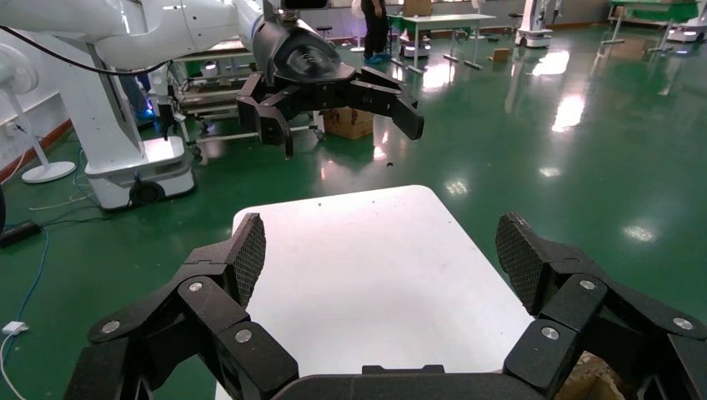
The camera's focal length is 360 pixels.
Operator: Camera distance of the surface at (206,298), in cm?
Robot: 9.4 cm.
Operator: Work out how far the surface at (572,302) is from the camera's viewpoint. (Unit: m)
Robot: 0.090 m.
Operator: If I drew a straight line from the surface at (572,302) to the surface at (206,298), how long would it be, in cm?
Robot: 9.3 cm.
